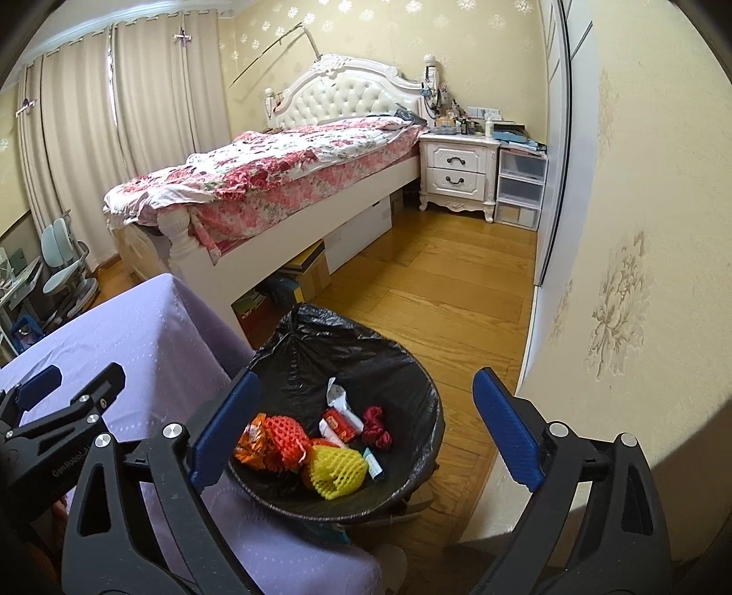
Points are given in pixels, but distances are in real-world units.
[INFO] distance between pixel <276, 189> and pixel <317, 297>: 522 mm
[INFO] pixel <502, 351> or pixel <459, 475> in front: pixel <459, 475>
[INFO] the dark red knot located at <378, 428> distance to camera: 322 mm
